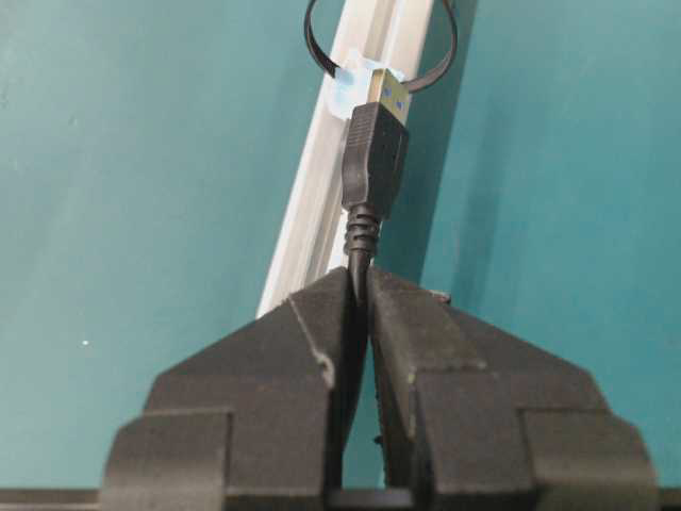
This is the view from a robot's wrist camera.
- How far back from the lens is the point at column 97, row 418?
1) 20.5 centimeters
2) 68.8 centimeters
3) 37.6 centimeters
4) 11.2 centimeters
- 1) 20.5 centimeters
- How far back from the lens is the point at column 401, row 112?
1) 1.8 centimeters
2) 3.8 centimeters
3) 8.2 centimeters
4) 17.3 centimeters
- 4) 17.3 centimeters
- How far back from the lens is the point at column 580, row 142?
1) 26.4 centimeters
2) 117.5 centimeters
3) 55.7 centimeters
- 1) 26.4 centimeters
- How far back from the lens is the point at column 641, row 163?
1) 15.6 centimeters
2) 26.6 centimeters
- 2) 26.6 centimeters
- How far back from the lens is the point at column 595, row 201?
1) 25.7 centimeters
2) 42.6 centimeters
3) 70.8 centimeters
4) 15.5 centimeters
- 1) 25.7 centimeters
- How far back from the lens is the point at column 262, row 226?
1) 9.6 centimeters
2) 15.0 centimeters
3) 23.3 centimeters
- 3) 23.3 centimeters
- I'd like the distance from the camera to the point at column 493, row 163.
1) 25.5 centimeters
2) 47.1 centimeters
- 1) 25.5 centimeters
